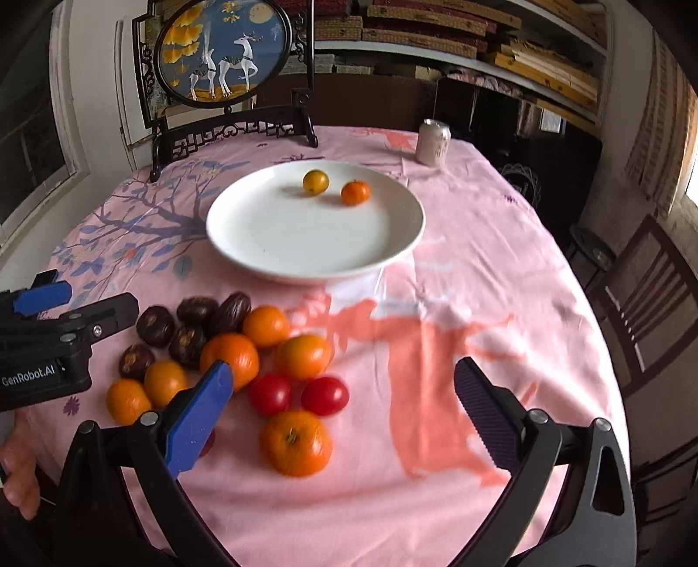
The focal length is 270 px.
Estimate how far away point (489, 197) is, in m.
0.397
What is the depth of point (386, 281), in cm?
26.6
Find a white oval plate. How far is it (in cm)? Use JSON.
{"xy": [284, 235], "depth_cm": 30.1}
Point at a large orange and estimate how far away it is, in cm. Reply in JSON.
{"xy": [294, 439], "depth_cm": 13.4}
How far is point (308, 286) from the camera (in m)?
0.255
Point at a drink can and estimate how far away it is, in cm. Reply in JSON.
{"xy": [435, 134], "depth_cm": 44.1}
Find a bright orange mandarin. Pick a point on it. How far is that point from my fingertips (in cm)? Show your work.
Where the fingertips would meet: pixel (347, 359), depth: about 12.9 cm
Bright orange mandarin: pixel (304, 357), depth: about 17.7 cm
Forward = object depth - fingertip depth = 17.7 - 12.9 = 4.8 cm
Right of the fingertips: about -2.9 cm
Down from the fingertips: about 1.3 cm
Total distance = sqrt(forward^2 + right^2 + down^2) = sqrt(4.8^2 + (-2.9)^2 + 1.3^2) = 5.8 cm
